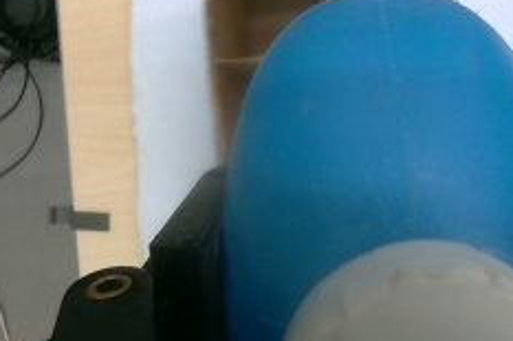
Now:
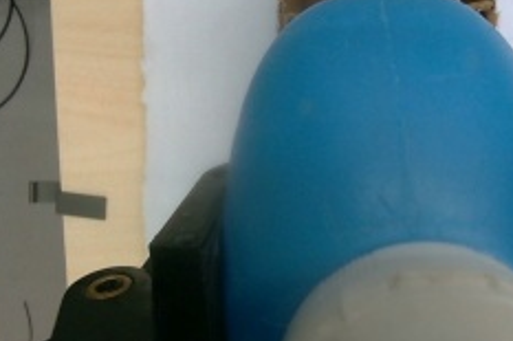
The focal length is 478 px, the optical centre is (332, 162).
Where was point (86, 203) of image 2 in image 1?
[94, 219]
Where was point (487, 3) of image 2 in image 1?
hidden
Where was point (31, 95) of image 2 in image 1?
[45, 150]
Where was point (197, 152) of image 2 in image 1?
[177, 171]
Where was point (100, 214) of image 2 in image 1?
[105, 227]
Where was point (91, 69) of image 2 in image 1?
[94, 114]
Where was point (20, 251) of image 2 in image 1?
[39, 294]
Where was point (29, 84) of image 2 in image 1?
[43, 140]
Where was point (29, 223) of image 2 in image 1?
[46, 267]
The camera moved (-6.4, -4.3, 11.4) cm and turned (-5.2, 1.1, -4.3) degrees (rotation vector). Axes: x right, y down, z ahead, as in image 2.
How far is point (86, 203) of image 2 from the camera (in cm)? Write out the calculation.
Match in image 1: (94, 219)
Lens distortion: small
Corrected for the turn = (94, 219) rotated by (5.2, -1.1, 4.3) degrees = (82, 157)
Disparity in y = 157 - 203 = -46 px
Pixels from centre = 157 - 162 = -5 px
Depth = (focal length * move down - pixels from centre * move ahead) / disparity = (478 * (-4.3) - (-5) * 11.4) / (-46) = (-2055.4 - (-57)) / (-46) = -1998.4 / (-46) = 43.4 cm
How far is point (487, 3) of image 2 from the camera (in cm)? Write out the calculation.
Match in image 1: hidden, so can't triangulate
Estimated depth ≈ 21.9 cm
